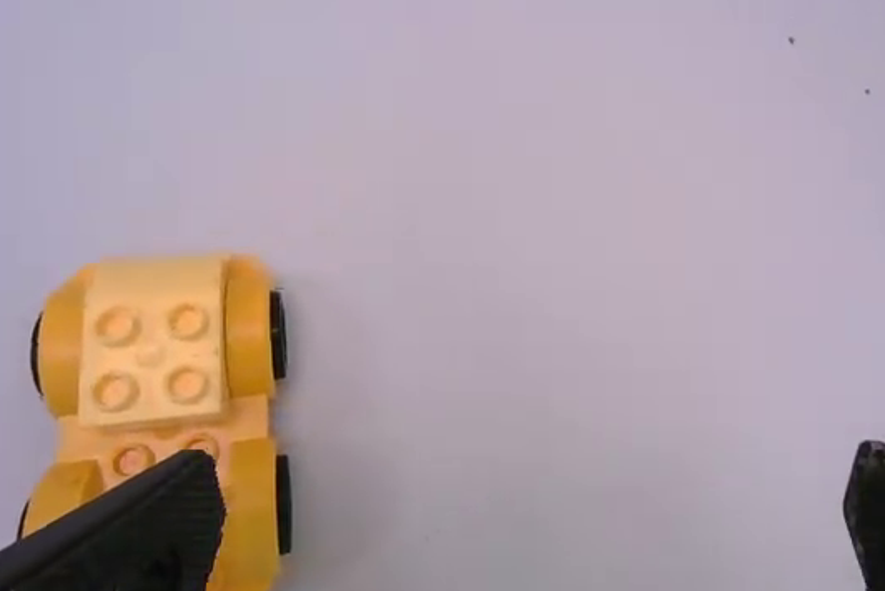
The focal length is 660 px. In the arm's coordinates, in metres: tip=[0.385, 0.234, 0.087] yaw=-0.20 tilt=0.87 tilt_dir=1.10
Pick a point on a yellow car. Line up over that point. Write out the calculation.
Yellow car: at (153, 338)
Spot straight below the gripper: (413, 495)
Gap right in the image ≈ -0.074 m
Gap up in the image ≈ 0.036 m
Image right, in the arm's axes = (cos(yaw), sin(yaw)) = (cos(-0.20), sin(-0.20)) = (0.980, -0.199)
Image up, in the arm's axes = (-sin(yaw), cos(yaw)) = (0.199, 0.980)
Move = gap right × image right + gap up × image up = -0.074 × (0.980, -0.199) + 0.036 × (0.199, 0.980) = (-0.065, 0.050) m
Goal = tip + move = (0.385, 0.234) + (-0.065, 0.050) = (0.320, 0.284) m
Length of the move = √((-0.065)² + 0.050²) = 0.082 m
Lined up already (within 0.02 m)? 0.082 ≥ 0.02, so no
